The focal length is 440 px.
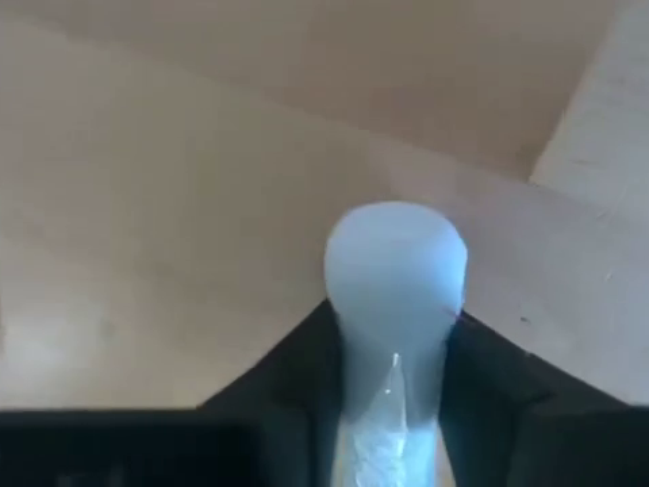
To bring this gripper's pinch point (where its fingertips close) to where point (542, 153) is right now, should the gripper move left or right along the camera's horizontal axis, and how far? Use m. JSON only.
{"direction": "right", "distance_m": 0.024}

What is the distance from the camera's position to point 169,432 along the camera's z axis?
0.035 metres

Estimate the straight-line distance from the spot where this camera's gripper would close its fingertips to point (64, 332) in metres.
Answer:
0.082

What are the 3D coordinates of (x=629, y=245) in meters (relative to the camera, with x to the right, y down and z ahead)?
(0.061, 0.000, 0.084)

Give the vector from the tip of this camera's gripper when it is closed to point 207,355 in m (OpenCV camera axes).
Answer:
(-0.046, 0.009, 0.002)

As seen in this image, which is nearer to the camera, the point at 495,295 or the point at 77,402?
the point at 495,295

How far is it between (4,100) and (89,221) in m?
0.027

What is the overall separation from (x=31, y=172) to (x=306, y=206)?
0.189ft

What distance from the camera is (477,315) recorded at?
0.315 ft

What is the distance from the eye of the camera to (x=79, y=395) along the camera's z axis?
0.124 m

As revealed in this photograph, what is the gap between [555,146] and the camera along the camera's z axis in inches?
3.04

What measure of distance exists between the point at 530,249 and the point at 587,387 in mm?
34

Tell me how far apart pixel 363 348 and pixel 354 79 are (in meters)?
0.052

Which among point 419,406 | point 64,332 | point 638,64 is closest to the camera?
point 638,64

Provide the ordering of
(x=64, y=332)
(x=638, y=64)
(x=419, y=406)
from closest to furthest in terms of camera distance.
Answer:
(x=638, y=64) < (x=419, y=406) < (x=64, y=332)

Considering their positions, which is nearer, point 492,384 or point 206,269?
point 492,384

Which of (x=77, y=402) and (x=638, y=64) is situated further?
(x=77, y=402)

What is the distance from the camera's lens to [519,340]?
0.097m

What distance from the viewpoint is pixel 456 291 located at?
3.44 inches

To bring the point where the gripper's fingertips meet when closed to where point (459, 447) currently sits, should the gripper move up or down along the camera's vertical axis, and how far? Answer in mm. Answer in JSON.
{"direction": "down", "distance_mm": 23}

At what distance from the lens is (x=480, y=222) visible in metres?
0.086

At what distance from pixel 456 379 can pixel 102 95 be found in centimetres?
8.8

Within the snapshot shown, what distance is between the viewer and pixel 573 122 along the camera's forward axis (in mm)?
75

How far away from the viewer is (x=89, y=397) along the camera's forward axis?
0.124 metres

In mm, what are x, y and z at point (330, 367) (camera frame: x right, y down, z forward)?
(1, 20, 71)

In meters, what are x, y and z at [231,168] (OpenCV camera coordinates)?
(-0.018, -0.015, 0.087)

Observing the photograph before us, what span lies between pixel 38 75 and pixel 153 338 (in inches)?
2.45
